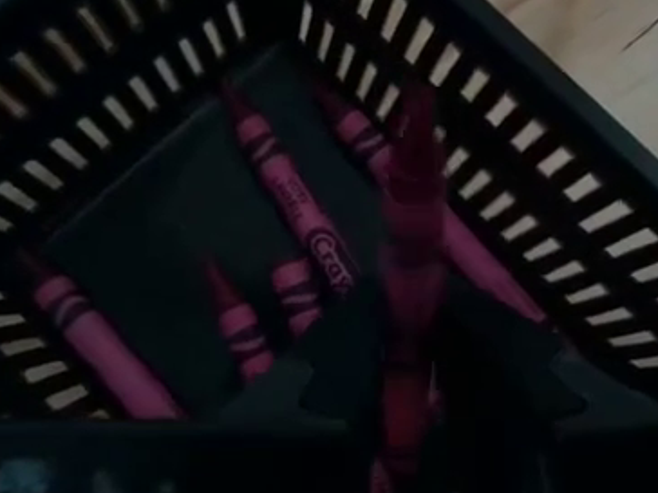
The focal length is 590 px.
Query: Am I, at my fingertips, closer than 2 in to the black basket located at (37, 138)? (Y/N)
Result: N
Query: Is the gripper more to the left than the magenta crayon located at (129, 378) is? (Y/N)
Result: N
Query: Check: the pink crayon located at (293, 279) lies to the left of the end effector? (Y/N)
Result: Y
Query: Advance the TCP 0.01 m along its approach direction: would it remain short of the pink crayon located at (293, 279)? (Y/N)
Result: Y
